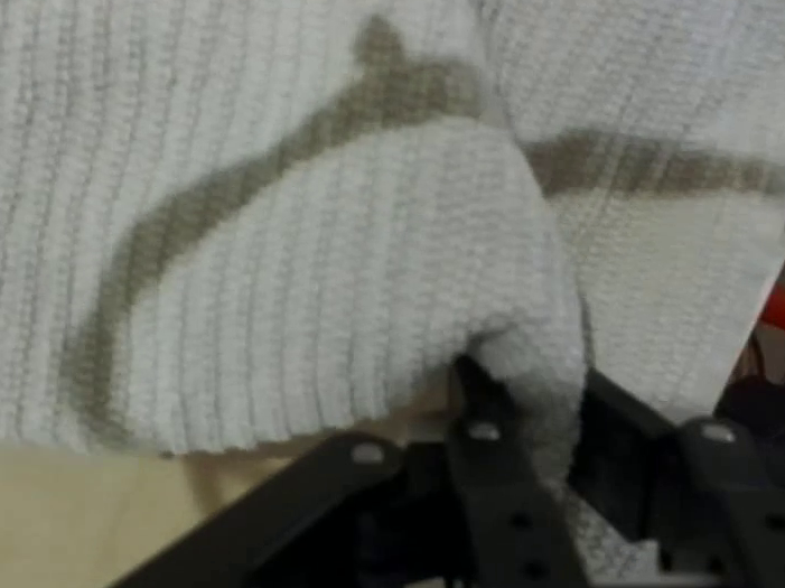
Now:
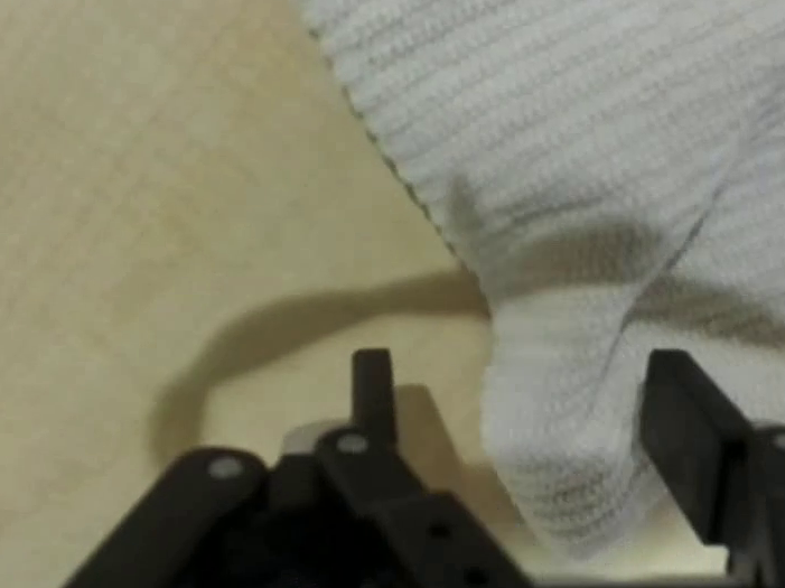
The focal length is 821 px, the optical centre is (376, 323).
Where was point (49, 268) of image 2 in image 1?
out of view
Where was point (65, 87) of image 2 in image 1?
out of view
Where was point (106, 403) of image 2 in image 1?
out of view
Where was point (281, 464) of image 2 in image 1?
on the gripper
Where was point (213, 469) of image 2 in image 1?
on the gripper
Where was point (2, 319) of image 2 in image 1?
out of view
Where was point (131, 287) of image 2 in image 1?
out of view
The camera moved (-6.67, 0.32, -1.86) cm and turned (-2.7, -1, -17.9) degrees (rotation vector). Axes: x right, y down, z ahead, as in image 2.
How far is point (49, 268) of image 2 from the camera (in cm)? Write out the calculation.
Same point in image 1: out of view, so can't triangulate
Depth ≈ 18.3 cm
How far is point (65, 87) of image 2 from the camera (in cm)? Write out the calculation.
Same point in image 1: out of view, so can't triangulate
Depth ≈ 17.1 cm
